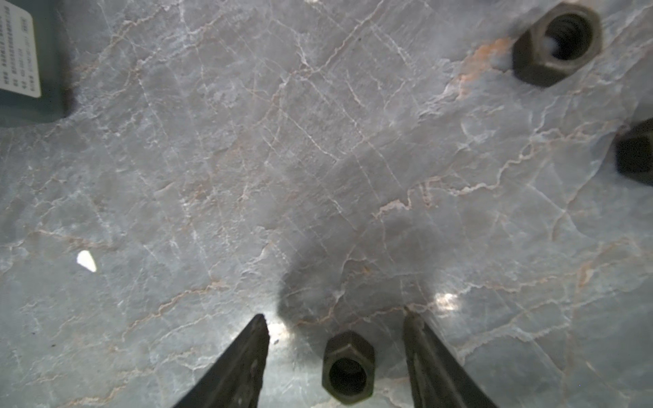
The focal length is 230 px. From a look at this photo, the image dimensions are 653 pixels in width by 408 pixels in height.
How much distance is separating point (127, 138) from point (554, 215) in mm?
190

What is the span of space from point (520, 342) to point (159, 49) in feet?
0.646

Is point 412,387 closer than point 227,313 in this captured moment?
Yes

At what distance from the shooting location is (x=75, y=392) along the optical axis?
0.121 metres

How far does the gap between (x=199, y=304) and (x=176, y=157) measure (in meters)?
0.067

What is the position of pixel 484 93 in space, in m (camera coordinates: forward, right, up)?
(0.090, 0.058, 0.037)

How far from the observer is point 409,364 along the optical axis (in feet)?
0.281

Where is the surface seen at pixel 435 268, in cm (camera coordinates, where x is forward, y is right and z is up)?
(9.5, 4.1, -2.8)

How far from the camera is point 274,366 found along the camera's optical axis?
10.6 cm

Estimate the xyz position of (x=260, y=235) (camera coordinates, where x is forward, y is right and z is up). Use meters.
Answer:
(0.105, -0.034, -0.017)

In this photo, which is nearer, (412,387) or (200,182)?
(412,387)

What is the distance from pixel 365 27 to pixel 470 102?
0.167 feet

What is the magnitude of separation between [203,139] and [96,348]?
117 mm

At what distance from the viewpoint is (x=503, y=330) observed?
9.2 cm

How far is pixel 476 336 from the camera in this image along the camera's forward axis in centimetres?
9.3

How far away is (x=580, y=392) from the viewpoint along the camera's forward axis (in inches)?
3.50

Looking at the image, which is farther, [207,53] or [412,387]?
[207,53]

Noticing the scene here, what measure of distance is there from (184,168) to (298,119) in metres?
0.059

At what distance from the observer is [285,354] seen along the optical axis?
0.105 metres

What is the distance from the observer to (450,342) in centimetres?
9.5

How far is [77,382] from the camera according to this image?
12.1 centimetres
